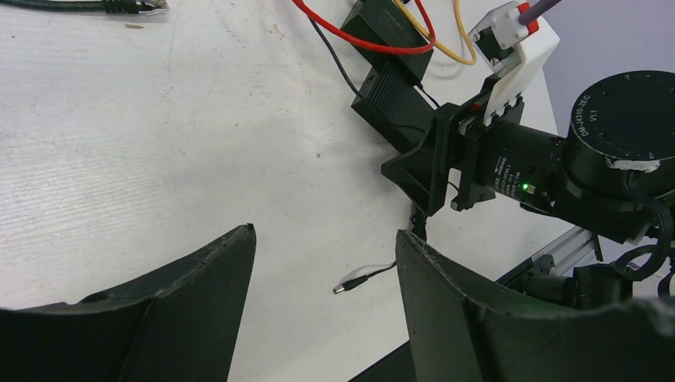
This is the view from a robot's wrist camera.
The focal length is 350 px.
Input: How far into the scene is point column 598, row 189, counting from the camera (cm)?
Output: 19.7 cm
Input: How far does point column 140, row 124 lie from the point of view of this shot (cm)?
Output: 25.8 cm
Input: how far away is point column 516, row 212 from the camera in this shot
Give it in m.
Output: 0.550 m
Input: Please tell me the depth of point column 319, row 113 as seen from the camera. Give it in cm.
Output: 35.3 cm
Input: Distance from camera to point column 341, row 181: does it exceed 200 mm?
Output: yes
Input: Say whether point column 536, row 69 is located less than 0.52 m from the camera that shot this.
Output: yes
